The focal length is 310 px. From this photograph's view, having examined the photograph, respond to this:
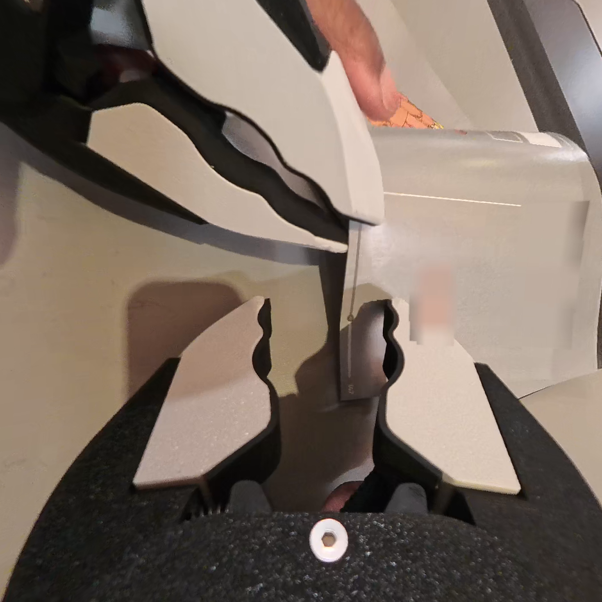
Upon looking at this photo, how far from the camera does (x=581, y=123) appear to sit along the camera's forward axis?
257mm

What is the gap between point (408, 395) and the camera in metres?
0.078

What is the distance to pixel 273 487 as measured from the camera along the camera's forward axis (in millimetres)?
130

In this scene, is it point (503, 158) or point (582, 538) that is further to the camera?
point (503, 158)

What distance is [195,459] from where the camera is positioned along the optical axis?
6.5 cm

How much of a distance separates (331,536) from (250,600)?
1.4cm

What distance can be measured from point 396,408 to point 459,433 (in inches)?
0.59

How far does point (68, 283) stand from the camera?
0.462 feet

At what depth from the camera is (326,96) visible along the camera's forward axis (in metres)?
0.084

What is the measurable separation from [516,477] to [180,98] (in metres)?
0.129

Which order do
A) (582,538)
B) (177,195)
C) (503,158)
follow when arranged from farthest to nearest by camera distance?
(503,158) → (177,195) → (582,538)

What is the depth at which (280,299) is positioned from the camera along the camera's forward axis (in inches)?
6.18

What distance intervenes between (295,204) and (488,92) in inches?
8.95

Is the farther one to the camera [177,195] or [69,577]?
[177,195]

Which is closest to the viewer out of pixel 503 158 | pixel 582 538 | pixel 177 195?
pixel 582 538

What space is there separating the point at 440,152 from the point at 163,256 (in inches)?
5.23

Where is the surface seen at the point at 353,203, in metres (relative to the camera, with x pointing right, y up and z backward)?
(0.018, 0.032, -0.106)

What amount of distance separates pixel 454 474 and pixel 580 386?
0.186 metres

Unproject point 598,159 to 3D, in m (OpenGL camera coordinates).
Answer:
(0.249, 0.117, -0.248)

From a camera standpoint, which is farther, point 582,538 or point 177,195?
point 177,195

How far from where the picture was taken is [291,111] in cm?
8.8

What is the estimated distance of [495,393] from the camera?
0.077 meters

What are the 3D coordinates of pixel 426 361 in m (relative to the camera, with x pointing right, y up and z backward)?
(0.037, -0.018, -0.089)
